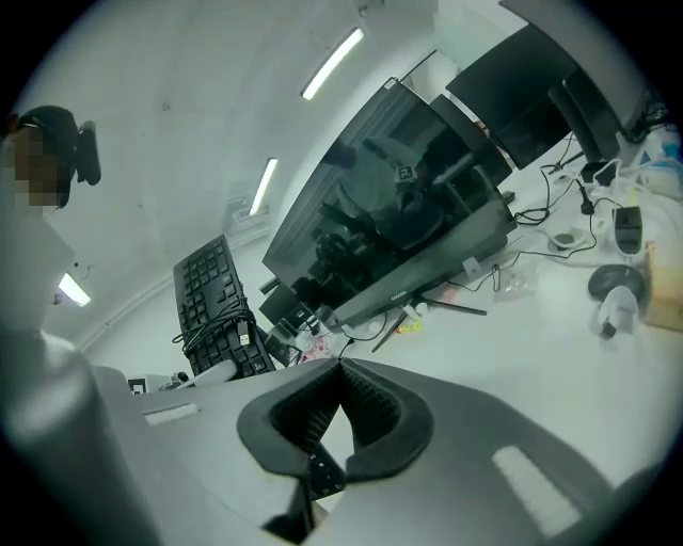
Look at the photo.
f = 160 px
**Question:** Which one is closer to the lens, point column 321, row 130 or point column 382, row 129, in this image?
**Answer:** Point column 382, row 129.

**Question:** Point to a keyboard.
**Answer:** column 215, row 293

